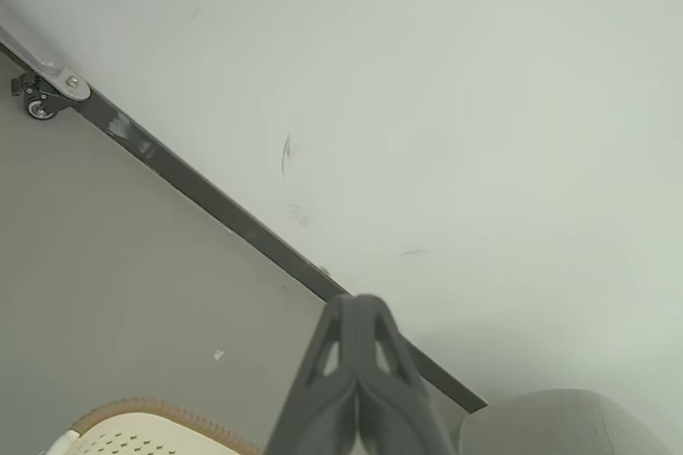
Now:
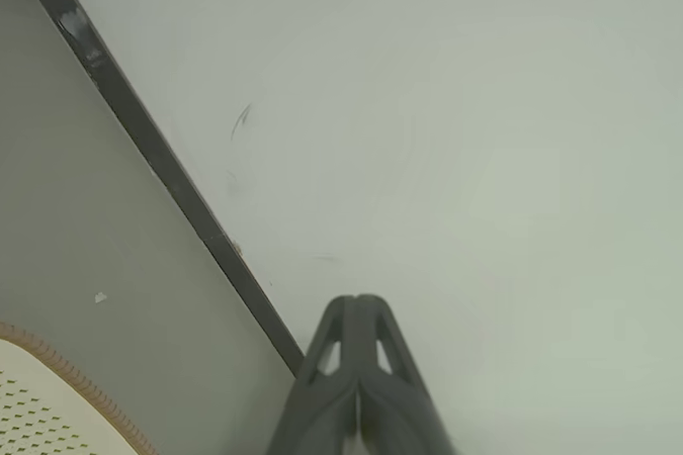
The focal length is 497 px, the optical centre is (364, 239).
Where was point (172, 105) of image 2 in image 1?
[223, 164]
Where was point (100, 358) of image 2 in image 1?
[235, 407]
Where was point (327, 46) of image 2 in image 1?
[335, 56]
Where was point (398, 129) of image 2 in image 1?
[431, 107]
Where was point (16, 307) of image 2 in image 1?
[150, 384]
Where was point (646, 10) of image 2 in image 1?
out of view
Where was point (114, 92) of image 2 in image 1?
[173, 172]
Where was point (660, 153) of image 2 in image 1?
out of view
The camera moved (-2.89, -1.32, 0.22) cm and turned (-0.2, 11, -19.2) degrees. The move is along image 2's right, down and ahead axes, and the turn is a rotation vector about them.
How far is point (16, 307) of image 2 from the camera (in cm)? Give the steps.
In image 1: (150, 384)
Lens distortion: too large to triangulate
Depth ≈ 49.9 cm
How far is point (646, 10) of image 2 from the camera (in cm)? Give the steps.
In image 1: out of view, so can't triangulate
Depth ≈ 55.7 cm
